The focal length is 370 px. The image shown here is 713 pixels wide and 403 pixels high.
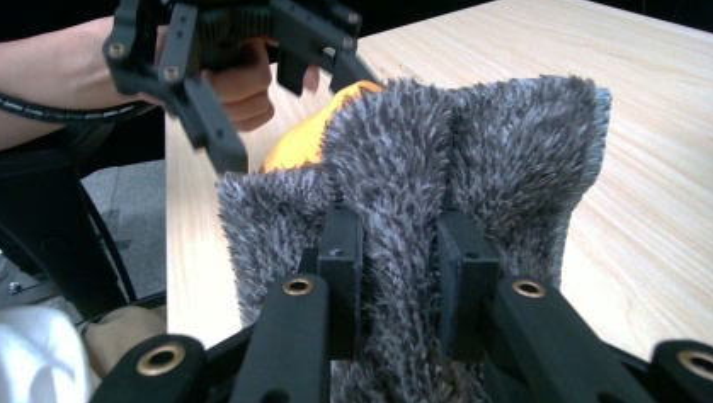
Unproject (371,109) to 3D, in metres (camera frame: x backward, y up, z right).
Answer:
(-0.088, 0.022, 0.004)

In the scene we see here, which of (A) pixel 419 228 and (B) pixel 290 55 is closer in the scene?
(A) pixel 419 228

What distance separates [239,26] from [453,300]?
0.595 ft

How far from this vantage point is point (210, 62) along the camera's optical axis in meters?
0.213

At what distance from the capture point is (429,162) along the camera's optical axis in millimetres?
88

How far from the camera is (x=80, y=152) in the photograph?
0.333 metres

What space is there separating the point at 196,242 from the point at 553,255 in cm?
25.0

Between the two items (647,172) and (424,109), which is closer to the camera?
(424,109)

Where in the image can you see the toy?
(305, 136)

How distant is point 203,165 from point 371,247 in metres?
0.311

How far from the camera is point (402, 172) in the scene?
0.087 metres

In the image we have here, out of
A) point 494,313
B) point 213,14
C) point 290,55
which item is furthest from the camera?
point 290,55

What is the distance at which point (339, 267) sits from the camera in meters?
0.075

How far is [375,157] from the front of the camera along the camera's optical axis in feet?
0.289

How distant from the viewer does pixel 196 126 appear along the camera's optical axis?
14.5 cm

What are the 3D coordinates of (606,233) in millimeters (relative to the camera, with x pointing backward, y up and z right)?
(-239, -21, 163)

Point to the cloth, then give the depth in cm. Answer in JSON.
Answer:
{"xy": [438, 186], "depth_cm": 9.0}

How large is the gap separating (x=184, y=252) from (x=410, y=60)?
1.142 ft

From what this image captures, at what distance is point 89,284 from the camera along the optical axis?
0.464 metres
